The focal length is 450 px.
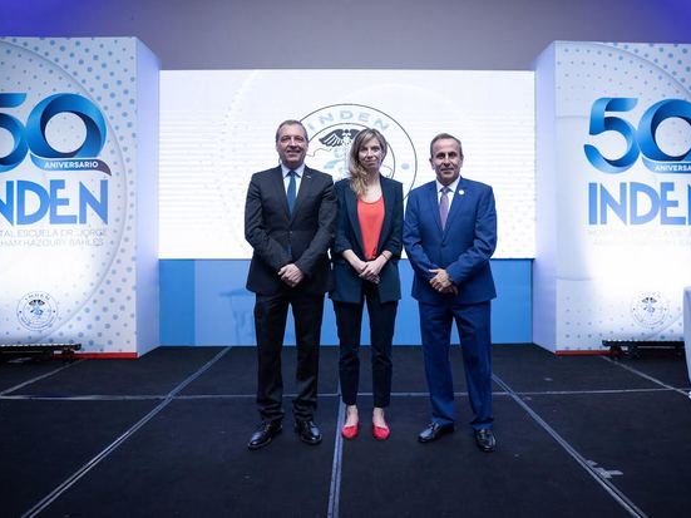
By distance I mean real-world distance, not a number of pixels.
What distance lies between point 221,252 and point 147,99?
1.68m

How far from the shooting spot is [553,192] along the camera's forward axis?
4.37 meters

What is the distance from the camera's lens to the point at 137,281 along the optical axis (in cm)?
428

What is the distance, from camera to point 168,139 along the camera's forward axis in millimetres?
4645

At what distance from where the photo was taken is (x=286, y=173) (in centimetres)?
242

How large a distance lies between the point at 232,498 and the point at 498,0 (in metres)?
5.57

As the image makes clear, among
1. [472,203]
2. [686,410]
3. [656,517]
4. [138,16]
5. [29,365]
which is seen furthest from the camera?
[138,16]

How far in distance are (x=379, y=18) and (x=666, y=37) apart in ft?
10.8

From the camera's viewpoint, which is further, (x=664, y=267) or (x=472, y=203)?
(x=664, y=267)

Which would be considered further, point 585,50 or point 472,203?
point 585,50

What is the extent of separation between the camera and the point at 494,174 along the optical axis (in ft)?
15.3

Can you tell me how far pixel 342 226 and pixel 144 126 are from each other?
9.79 ft

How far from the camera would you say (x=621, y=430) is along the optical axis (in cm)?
253

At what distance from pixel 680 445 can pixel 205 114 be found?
4623 mm

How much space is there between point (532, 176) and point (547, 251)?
82 cm

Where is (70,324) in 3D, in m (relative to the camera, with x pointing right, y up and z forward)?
(-2.63, -0.62, 4.26)

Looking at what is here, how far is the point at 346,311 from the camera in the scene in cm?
239

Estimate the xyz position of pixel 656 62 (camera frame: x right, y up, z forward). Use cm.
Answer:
(302, 191, 440)

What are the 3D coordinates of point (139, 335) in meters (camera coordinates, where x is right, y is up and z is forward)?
(-2.00, -0.74, 4.33)

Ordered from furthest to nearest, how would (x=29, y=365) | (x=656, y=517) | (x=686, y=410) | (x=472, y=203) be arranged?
(x=29, y=365)
(x=686, y=410)
(x=472, y=203)
(x=656, y=517)

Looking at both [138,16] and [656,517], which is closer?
[656,517]

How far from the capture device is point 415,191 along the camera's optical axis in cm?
246

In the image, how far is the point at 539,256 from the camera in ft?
15.3
